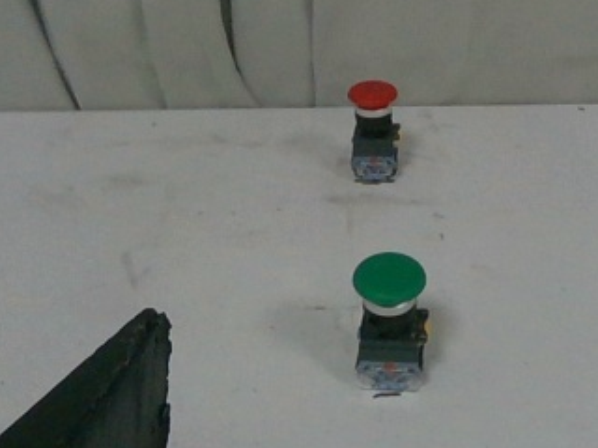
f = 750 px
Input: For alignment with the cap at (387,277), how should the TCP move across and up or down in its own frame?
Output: 0.6 centimetres left and 18.5 centimetres down
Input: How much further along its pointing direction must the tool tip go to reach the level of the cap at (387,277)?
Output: 22.7 centimetres
